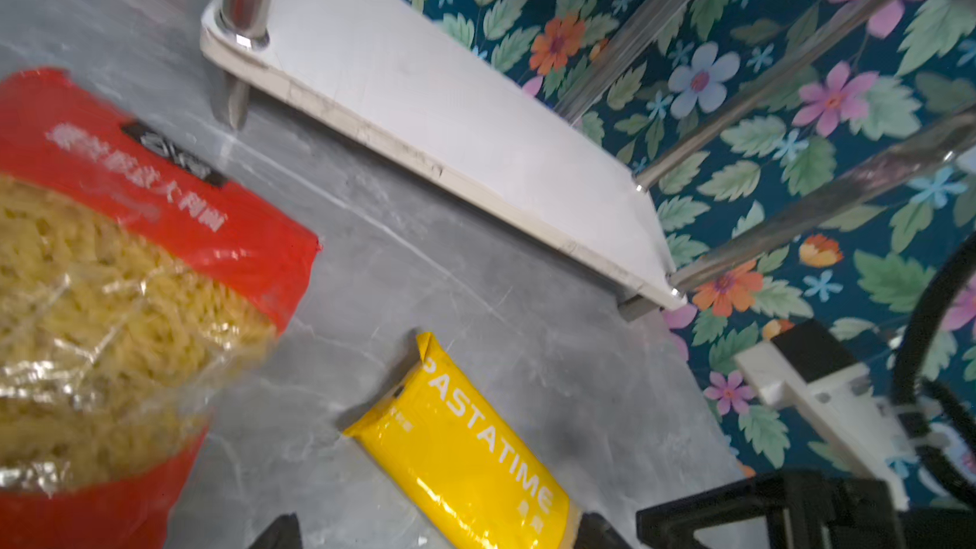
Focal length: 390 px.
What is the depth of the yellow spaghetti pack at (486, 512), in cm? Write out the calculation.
True size ≈ 8.2 cm
Edges: (454, 544), (540, 462)
Size in the image = sqrt((540 - 454)^2 + (544 - 462)^2) = 119 px
Depth = focal length * true size / size in the image = 390 * 8.2 / 119 = 26.9 cm
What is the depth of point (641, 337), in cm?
49.0
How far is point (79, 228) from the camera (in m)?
0.166
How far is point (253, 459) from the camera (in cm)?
20.8
